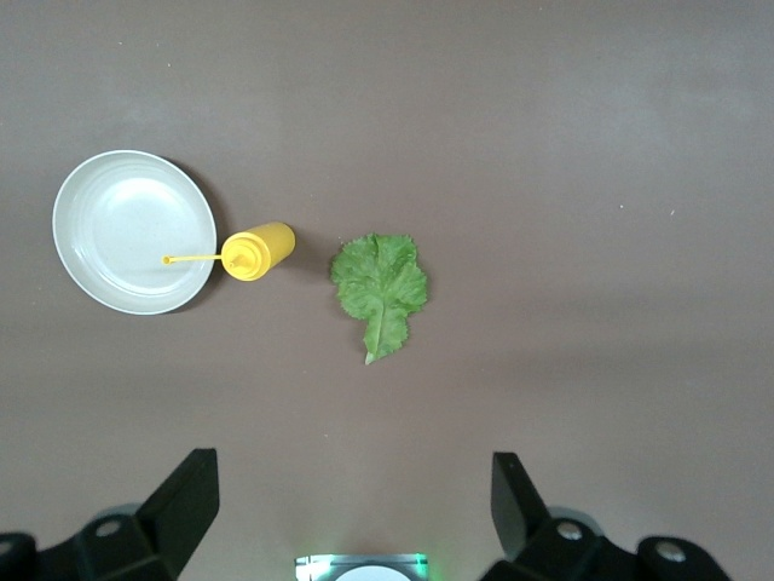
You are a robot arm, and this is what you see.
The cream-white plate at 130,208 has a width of 19 centimeters.
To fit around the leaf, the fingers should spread 11 centimeters.
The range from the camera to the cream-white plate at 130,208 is 57 centimeters.
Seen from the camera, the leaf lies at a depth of 58 centimeters.
